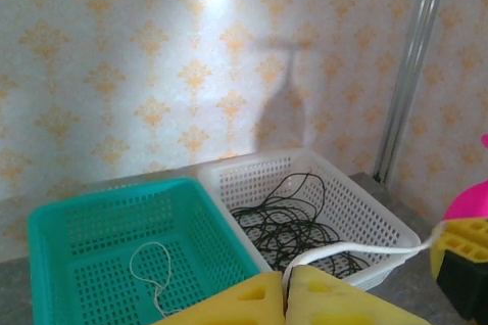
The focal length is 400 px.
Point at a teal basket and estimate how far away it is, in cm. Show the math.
Position in the image: (90, 304)
Edges: (34, 314), (210, 200)
Size in the image = sqrt((210 - 34)**2 + (314 - 200)**2) = 210 px
Real size ~ 28.3 cm
Distance = focal length * real size / size in the image = 400 * 28.3 / 210 = 53.9 cm
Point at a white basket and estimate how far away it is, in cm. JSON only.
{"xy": [239, 181], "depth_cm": 79.7}
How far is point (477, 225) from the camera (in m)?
0.327
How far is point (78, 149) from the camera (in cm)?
64.1
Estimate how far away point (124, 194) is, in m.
0.662
